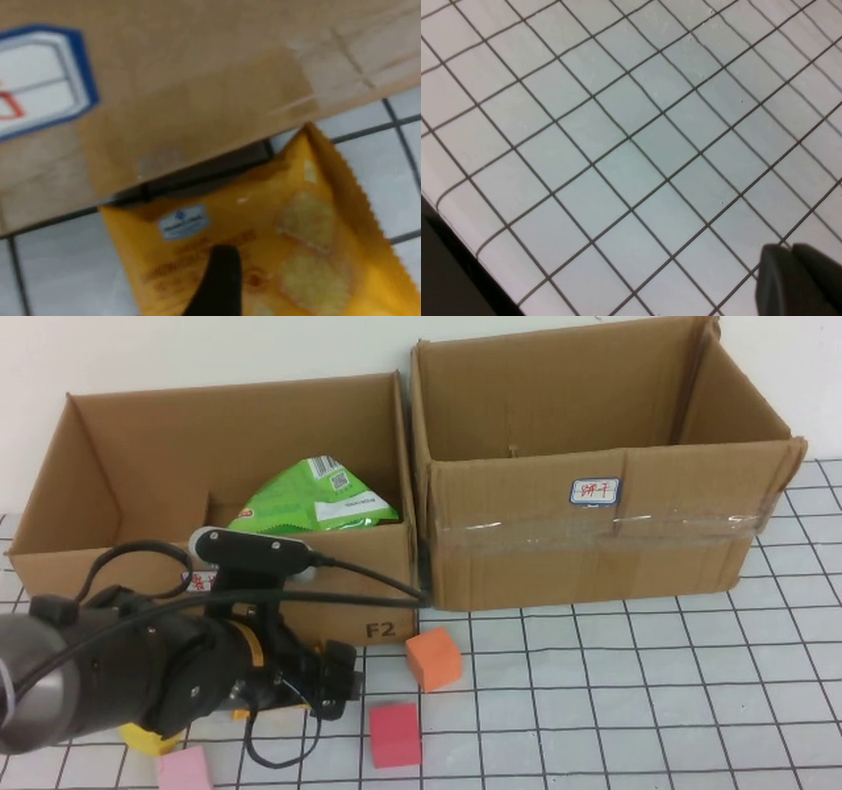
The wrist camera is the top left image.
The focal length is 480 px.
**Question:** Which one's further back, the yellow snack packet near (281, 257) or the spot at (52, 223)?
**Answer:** spot at (52, 223)

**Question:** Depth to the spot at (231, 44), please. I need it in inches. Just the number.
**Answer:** 2.9

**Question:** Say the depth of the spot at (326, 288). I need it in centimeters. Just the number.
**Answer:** 14.1

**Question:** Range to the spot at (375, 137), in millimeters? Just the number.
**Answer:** 178

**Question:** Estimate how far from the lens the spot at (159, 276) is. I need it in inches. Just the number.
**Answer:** 5.4

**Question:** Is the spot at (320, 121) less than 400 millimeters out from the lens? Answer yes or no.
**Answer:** Yes.

